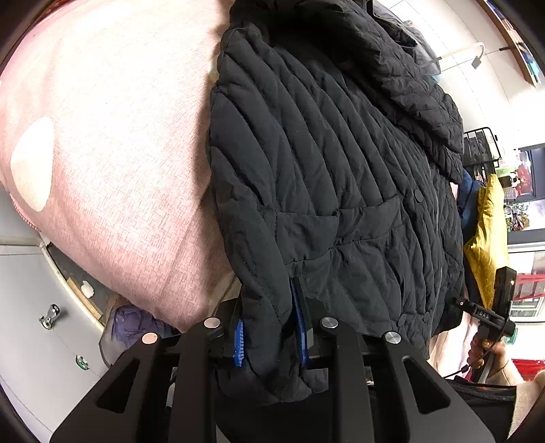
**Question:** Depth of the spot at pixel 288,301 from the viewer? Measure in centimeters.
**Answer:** 9.0

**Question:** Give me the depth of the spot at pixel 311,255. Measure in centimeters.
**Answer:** 12.4

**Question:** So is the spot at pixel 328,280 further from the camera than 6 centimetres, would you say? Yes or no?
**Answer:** Yes

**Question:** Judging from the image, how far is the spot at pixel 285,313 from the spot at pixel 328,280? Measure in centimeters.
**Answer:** 5.6

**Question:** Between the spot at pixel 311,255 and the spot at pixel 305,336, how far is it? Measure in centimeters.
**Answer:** 5.9

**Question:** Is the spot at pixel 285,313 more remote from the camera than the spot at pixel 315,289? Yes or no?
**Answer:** No

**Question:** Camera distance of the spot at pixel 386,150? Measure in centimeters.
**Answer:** 17.1

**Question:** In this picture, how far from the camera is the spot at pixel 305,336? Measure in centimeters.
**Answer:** 7.1

